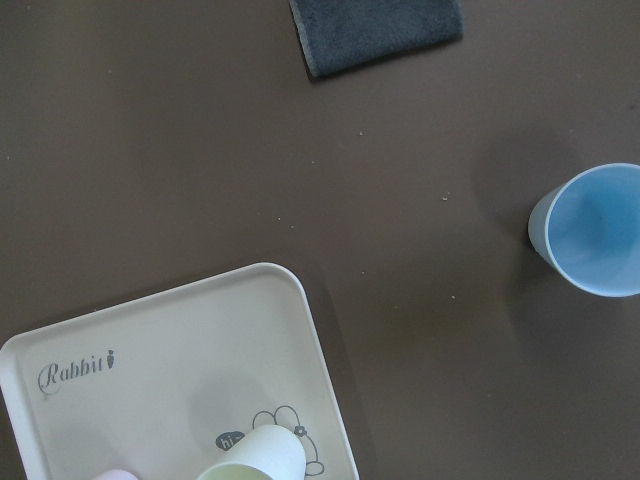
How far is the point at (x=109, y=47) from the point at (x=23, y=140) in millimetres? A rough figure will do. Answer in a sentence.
The real-world distance between the point at (x=109, y=47) and the point at (x=23, y=140) is approximately 120 millimetres.

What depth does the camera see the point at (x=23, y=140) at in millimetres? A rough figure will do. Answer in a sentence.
The point at (x=23, y=140) appears at a camera distance of 429 millimetres.

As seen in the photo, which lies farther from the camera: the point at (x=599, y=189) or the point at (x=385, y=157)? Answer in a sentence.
Out of the point at (x=599, y=189) and the point at (x=385, y=157), the one further from the camera is the point at (x=385, y=157).

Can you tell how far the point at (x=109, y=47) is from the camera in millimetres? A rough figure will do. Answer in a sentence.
Looking through the camera, the point at (x=109, y=47) is about 408 millimetres away.

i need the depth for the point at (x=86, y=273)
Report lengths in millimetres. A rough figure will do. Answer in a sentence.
The distance between the lens and the point at (x=86, y=273) is 422 millimetres.

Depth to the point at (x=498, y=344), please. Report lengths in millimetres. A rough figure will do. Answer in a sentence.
The picture puts the point at (x=498, y=344) at a depth of 358 millimetres.

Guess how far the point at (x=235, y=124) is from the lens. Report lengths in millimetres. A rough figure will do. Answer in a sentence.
The estimated depth of the point at (x=235, y=124) from the camera is 390 millimetres.

